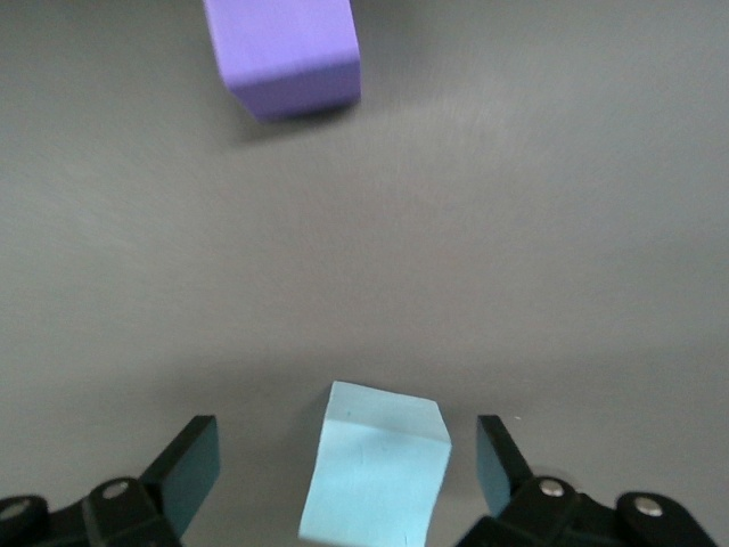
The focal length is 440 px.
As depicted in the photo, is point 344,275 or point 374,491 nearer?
point 374,491

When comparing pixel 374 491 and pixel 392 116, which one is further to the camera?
pixel 392 116

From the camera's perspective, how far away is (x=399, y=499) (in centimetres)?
19.1

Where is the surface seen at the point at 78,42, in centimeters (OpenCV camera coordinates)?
(-16.4, -13.1, 24.7)

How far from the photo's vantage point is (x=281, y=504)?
269 mm

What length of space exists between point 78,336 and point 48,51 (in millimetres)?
163

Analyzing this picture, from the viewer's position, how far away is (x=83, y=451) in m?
0.27

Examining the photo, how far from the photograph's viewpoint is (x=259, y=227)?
256 mm

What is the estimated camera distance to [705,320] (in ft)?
0.86

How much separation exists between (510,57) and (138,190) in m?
0.23

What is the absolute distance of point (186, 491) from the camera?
127mm

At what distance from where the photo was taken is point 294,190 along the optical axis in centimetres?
25.5

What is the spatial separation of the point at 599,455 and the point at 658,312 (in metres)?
0.09

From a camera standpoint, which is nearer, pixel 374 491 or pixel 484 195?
pixel 374 491

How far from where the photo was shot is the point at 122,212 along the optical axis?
0.25 m

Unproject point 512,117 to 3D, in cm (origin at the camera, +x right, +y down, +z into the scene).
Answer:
(8.3, -9.1, 25.3)

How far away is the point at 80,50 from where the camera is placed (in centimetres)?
24.7

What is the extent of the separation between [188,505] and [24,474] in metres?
0.21

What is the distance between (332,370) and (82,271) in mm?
158

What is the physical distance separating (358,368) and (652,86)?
23.7 centimetres

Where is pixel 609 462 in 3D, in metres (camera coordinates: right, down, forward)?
(0.149, 0.115, 0.269)
